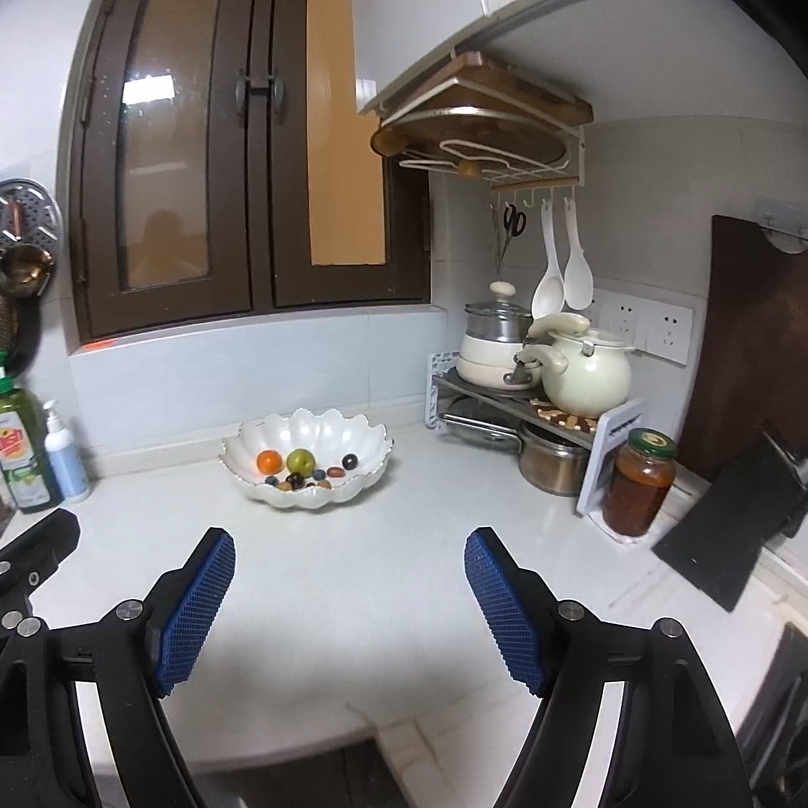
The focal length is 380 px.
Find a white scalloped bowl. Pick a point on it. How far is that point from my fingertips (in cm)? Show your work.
Where the fingertips would meet: pixel (353, 533), depth: about 12.9 cm
White scalloped bowl: pixel (307, 435), depth: about 73.9 cm
Ahead = object depth - fingertip depth = 73.9 - 12.9 = 61.0 cm
Right of the fingertips: about -8.4 cm
Down from the fingertips: about -2.1 cm
Straight-line distance = sqrt(ahead^2 + right^2 + down^2) = sqrt(61.0^2 + (-8.4)^2 + (-2.1)^2) = 61.6 cm
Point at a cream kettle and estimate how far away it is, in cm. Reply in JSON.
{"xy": [583, 373], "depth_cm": 49.2}
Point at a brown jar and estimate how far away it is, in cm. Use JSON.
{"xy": [642, 482], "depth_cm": 41.1}
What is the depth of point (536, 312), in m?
0.59
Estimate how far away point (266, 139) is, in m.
0.59
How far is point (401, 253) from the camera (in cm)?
78.3
